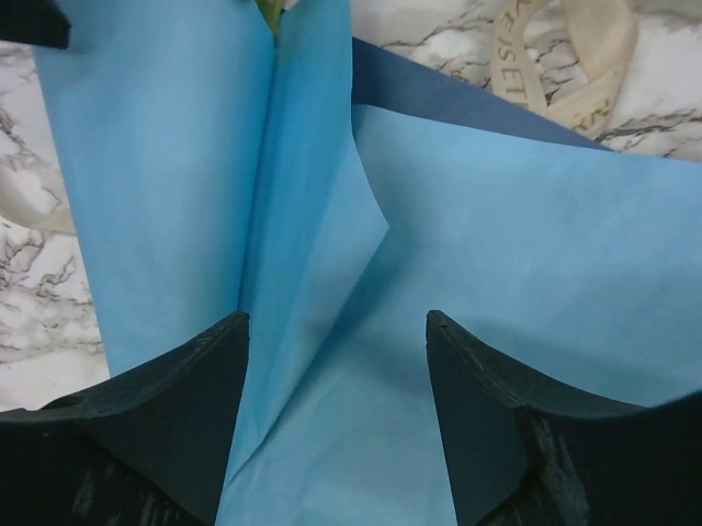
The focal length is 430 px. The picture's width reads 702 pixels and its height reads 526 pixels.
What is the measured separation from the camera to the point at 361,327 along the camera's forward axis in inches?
7.85

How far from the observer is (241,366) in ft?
0.456

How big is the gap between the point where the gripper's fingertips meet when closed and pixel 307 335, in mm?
40

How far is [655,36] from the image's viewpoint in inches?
7.43

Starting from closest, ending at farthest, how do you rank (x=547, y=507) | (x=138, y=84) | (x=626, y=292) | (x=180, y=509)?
(x=547, y=507)
(x=180, y=509)
(x=626, y=292)
(x=138, y=84)

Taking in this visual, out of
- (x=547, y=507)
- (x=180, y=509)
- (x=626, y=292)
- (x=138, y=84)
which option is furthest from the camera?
(x=138, y=84)

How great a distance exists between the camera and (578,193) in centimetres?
16.3

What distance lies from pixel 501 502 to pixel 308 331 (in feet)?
0.391

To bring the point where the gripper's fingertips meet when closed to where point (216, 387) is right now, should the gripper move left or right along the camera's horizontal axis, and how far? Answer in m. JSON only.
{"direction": "left", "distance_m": 0.030}

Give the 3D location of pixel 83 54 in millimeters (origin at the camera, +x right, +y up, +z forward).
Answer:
(-111, 87, 175)

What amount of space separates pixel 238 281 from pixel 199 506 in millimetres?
123

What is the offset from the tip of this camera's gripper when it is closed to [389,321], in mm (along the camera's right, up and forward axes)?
(22, -6, 45)

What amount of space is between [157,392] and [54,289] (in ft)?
0.758

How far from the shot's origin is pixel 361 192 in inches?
6.33

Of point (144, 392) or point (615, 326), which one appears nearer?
point (144, 392)

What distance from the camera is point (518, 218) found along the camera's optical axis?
0.174 metres

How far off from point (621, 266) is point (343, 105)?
4.74 inches

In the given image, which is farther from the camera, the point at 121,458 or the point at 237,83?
the point at 237,83

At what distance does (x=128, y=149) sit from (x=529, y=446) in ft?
0.602

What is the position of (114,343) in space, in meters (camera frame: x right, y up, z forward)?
(-0.113, -0.037, 0.202)

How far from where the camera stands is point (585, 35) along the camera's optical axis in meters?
0.195

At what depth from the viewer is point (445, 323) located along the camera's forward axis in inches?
5.07

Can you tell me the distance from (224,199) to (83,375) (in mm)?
152

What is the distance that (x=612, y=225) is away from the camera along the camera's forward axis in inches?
6.10

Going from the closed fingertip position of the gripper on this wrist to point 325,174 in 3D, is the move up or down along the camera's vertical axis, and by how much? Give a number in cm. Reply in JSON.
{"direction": "up", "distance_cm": 5.7}

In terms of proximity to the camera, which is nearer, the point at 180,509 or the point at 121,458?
the point at 121,458

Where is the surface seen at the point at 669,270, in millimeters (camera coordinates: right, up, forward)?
(106, -2, 143)
